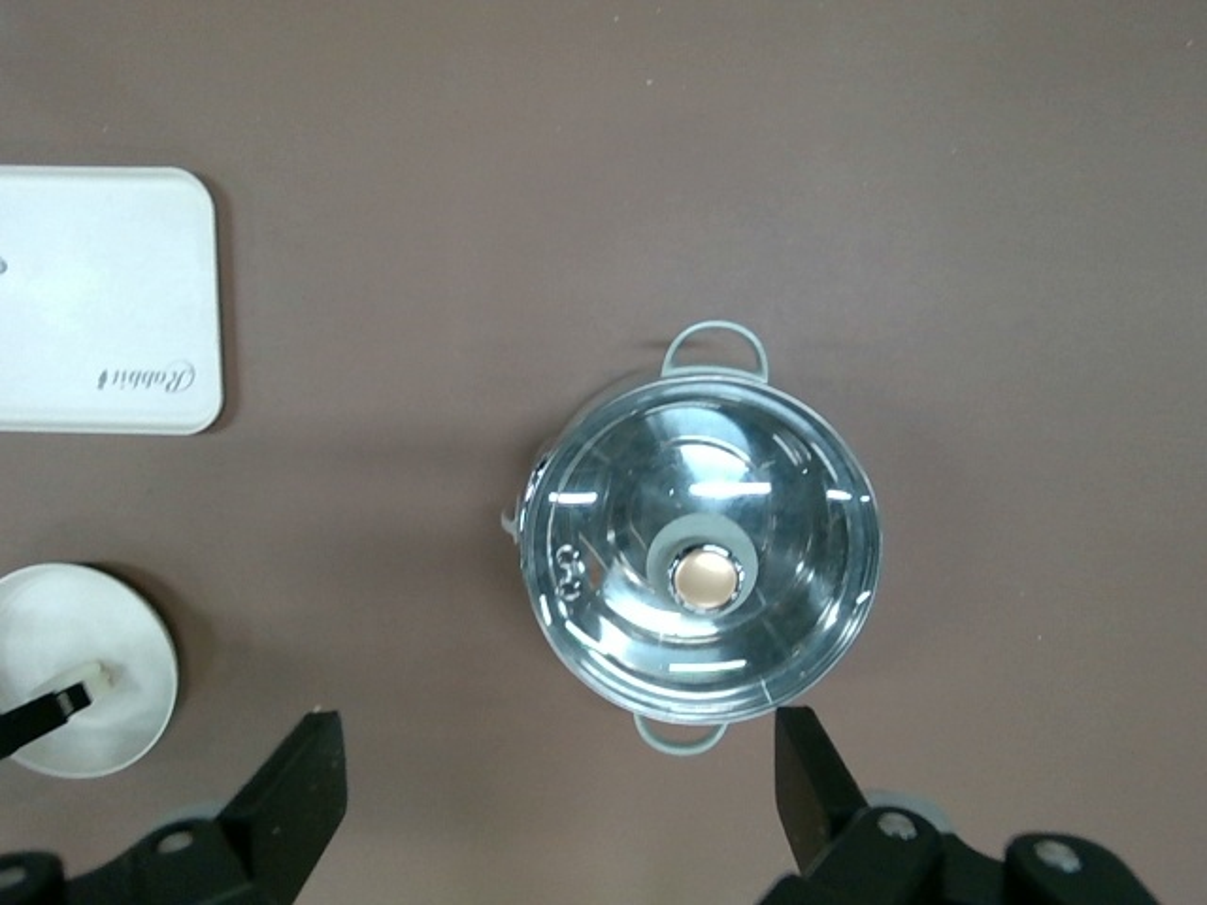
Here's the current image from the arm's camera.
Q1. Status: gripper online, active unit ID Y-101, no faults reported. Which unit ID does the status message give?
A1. Y-101

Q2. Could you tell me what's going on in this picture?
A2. Seen from above, a pot with a clear glass lid sits on a brown surface between two dark gripper fingers, with a white rounded-corner board and a round white dish holding a black-handled utensil off to the left.

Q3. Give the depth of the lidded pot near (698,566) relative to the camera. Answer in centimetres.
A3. 44.1 centimeters or so.

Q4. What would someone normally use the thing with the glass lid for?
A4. It is normally used for cooking food.

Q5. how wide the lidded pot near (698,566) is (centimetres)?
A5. Roughly 24.1 centimeters.

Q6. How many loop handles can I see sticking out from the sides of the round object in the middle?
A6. There are two loop handles.

